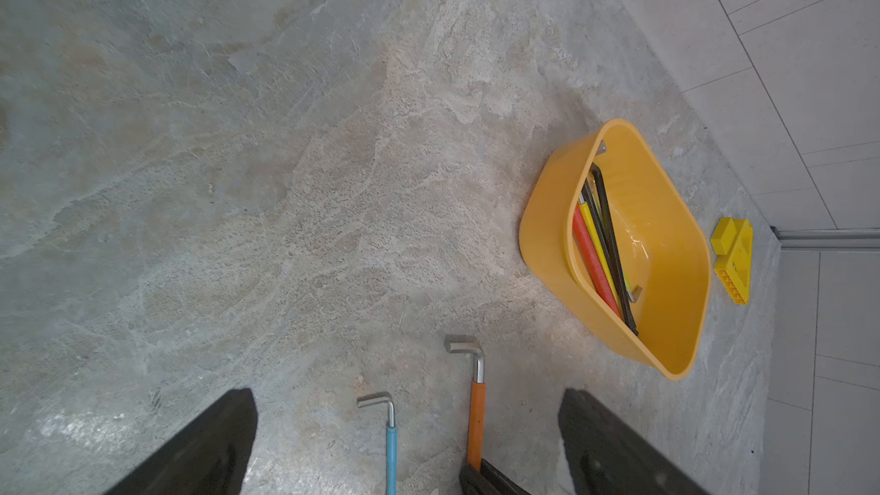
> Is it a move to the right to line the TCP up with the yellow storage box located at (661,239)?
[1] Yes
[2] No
[1]
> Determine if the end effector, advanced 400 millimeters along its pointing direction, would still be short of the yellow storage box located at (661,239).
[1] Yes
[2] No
[2]
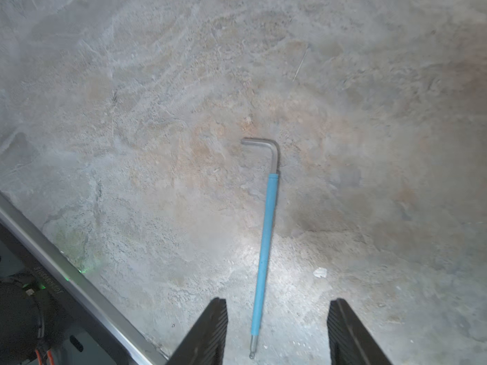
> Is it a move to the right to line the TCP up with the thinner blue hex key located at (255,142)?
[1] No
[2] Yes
[1]
